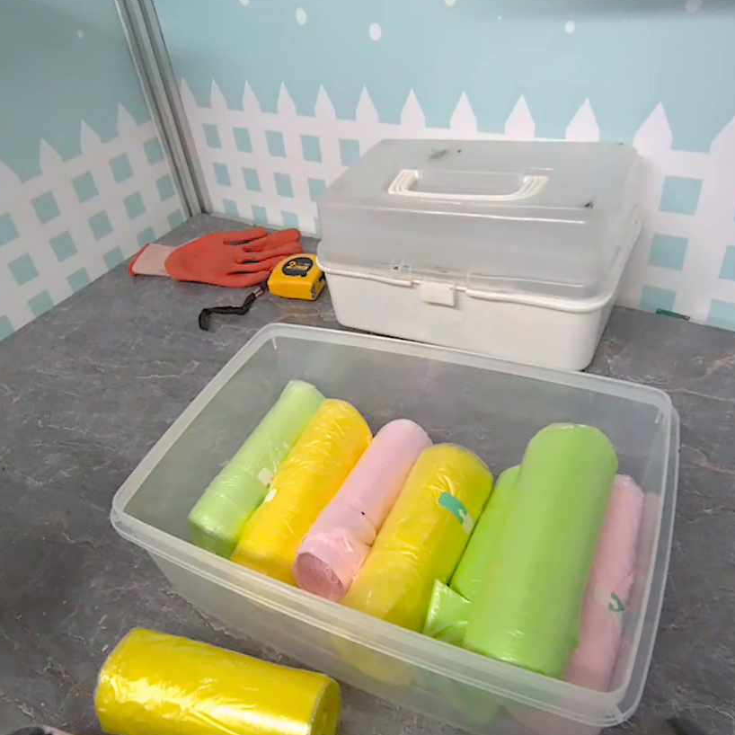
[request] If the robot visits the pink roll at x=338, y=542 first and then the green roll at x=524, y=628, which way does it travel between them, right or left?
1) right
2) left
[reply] 1)
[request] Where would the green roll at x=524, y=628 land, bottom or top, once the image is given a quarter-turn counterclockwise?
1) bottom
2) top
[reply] 2)
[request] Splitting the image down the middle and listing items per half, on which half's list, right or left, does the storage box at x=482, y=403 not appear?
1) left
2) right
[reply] 1)
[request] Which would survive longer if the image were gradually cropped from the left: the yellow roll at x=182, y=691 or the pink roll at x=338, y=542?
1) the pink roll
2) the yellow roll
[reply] 1)
